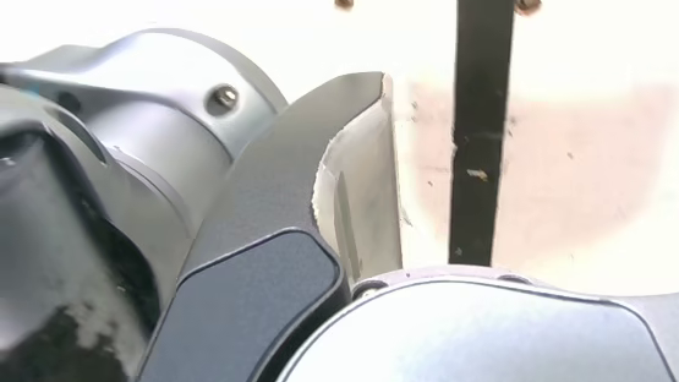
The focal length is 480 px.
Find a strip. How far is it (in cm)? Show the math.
Pixel: (485, 121)
Opposite edges: (454, 117), (505, 121)
Apparent span = √((505 - 454)² + (121 - 117)²) = 51 px
Real span ≈ 2.0 cm
Depth = focal length × real span / apparent span = 480 × 2.0 / 51 = 18.8 cm
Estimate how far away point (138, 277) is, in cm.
14.4
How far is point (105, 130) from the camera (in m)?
0.166
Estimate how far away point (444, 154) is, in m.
0.198
